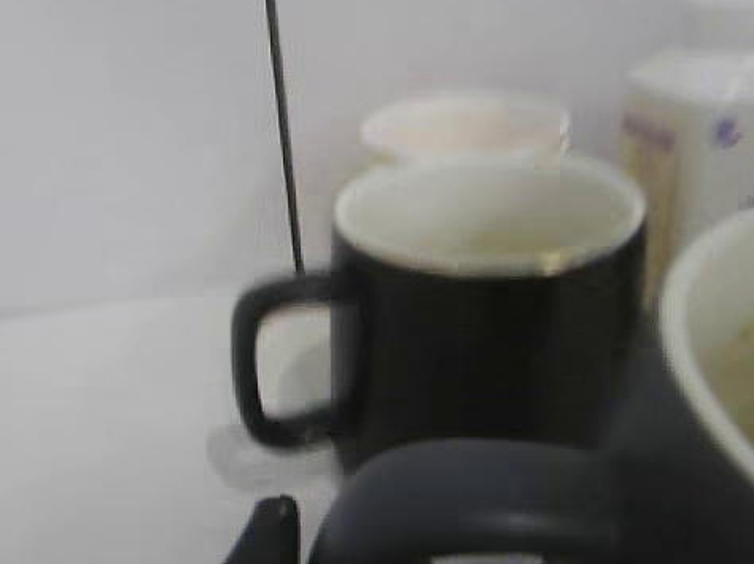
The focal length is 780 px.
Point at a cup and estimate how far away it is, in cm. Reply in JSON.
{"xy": [481, 289], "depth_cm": 17.9}
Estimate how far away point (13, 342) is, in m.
0.34
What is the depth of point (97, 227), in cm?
34.7
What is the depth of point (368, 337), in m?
0.20
